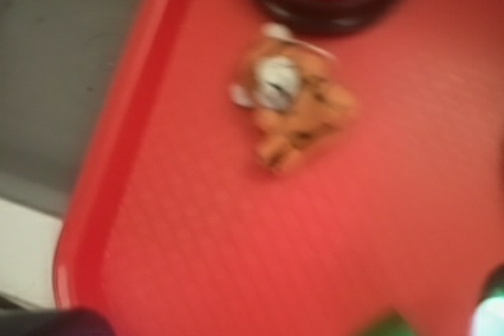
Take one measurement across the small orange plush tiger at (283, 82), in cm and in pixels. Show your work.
True size ≈ 6.3 cm
Endpoints: (261, 38), (315, 147)
Size in the image = sqrt((315 - 261)^2 + (147 - 38)^2) = 122 px
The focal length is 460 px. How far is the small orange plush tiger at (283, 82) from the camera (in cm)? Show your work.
Depth = focal length * true size / size in the image = 460 * 6.3 / 122 = 23.8 cm
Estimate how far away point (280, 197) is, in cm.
23.4
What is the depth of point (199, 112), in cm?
23.8
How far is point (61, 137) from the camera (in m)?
0.243
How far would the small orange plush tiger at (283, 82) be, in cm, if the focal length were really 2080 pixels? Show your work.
Depth = focal length * true size / size in the image = 2080 * 6.3 / 122 = 107.4 cm
